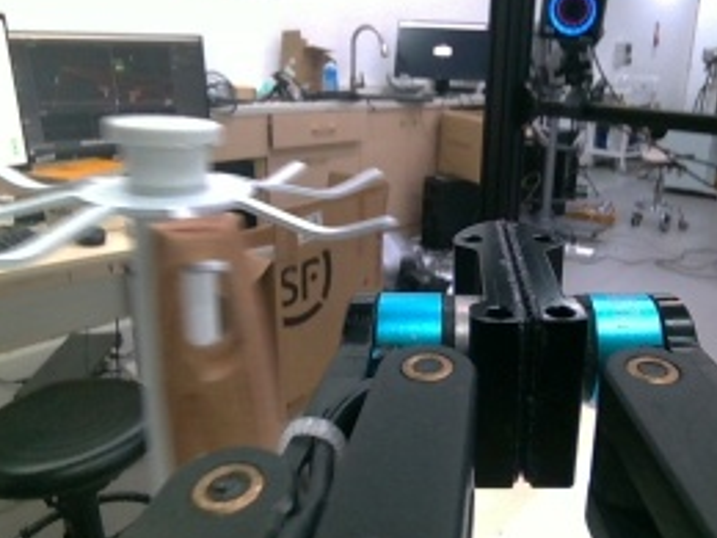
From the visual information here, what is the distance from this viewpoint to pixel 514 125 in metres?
1.37

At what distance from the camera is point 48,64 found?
5.262 ft

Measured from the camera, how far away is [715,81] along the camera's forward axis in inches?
188.09

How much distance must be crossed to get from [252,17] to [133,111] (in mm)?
1673

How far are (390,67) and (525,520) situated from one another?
3568 millimetres

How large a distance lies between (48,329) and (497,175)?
133.8cm

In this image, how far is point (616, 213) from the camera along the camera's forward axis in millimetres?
4022

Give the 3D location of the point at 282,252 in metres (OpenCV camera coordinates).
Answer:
(-0.204, -0.048, 1.722)

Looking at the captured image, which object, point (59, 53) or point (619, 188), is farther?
point (619, 188)

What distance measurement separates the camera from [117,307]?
6.396ft

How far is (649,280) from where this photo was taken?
2.95 metres

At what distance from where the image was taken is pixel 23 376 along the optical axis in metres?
2.21

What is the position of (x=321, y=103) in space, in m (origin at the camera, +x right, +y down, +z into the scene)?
(-0.177, -0.834, 3.036)

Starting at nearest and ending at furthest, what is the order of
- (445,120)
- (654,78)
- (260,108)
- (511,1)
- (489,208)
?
(511,1) → (489,208) → (260,108) → (445,120) → (654,78)

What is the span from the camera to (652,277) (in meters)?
2.98

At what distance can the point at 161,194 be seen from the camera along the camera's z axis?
15.2cm

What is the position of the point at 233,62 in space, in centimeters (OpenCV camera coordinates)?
(-63.2, -106.6, 315.5)

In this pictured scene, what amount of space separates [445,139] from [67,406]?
2764 mm

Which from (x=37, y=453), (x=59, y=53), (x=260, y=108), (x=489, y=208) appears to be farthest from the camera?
(x=260, y=108)

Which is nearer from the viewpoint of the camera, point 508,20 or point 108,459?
point 108,459

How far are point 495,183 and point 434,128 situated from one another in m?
2.24

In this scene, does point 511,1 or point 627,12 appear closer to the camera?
point 511,1

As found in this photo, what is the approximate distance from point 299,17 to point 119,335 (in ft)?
6.49
